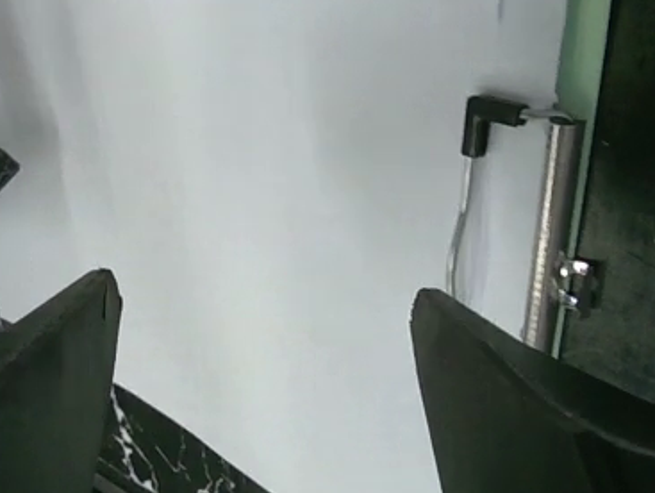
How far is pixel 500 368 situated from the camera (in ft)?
0.328

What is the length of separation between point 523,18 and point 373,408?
13.7cm

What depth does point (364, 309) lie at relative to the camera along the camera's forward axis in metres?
0.231

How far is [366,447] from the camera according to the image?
25.3 centimetres

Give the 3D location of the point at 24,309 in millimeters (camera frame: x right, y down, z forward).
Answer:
(-179, 37, 399)

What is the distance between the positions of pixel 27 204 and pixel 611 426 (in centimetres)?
33.5

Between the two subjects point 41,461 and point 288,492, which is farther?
point 288,492

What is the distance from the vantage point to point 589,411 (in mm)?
85

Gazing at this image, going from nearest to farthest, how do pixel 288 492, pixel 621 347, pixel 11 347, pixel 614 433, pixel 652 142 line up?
pixel 614 433
pixel 11 347
pixel 652 142
pixel 621 347
pixel 288 492

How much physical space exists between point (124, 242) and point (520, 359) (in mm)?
236

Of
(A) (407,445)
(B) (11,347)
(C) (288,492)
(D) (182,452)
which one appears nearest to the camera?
(B) (11,347)

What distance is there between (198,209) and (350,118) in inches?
3.32

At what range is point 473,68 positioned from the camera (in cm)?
17.9

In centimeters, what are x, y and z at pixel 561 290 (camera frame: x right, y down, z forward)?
(6.0, 1.1, 18.7)

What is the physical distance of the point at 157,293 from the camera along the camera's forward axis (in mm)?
304

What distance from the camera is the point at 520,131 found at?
176 millimetres

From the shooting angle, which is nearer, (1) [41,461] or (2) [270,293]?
(1) [41,461]

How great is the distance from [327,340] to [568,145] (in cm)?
11.2

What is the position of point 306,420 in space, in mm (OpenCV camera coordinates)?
(-9, 66, 270)

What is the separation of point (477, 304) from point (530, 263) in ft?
0.071

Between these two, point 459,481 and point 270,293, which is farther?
point 270,293

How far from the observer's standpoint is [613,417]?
0.270 ft

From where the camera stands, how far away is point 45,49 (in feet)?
0.970
